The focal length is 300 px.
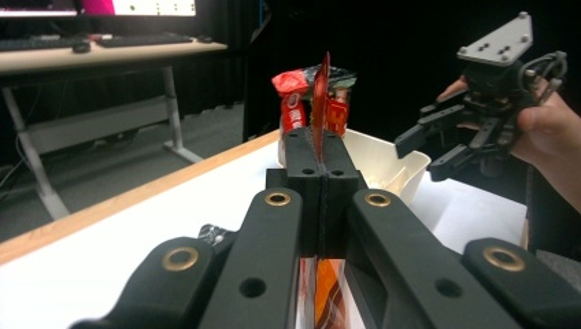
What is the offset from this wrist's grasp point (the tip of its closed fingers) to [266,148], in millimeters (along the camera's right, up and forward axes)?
(-61, 34, 592)

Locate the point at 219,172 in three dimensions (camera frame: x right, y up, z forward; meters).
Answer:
(-0.141, -0.014, 0.596)

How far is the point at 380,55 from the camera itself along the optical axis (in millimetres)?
1135

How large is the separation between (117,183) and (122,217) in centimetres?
143.2

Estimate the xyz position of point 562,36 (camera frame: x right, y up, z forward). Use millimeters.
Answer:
(699, 331, 760)

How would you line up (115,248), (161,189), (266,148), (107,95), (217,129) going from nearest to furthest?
(115,248) < (161,189) < (266,148) < (107,95) < (217,129)

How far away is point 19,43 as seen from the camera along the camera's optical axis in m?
1.184

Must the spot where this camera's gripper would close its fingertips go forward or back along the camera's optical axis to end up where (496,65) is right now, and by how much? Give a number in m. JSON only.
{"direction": "forward", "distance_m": 0.179}

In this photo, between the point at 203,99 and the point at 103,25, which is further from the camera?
the point at 203,99

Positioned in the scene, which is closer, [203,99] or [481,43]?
[481,43]

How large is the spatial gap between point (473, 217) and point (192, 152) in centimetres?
182.5

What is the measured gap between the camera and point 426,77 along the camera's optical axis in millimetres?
1018

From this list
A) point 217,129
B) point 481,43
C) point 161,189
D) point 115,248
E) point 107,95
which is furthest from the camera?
point 217,129

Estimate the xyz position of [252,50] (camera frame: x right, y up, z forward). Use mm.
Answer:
(-189, 578, 1492)

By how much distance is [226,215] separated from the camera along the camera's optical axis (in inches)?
18.82

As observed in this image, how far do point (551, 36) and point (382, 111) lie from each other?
0.525 metres

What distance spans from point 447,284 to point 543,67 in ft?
1.081

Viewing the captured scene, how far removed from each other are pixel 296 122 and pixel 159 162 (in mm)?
1664

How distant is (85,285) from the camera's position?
351 mm

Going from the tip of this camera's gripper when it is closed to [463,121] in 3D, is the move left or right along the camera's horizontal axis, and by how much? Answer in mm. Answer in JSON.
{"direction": "right", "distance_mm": 191}

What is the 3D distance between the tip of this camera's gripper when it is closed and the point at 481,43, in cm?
30.2

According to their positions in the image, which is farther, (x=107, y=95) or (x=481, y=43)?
(x=107, y=95)

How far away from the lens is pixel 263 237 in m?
0.064

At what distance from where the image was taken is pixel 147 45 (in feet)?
4.625

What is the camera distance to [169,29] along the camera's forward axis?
2103mm

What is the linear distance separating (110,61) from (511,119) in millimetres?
1213

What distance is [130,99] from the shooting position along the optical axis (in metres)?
2.100
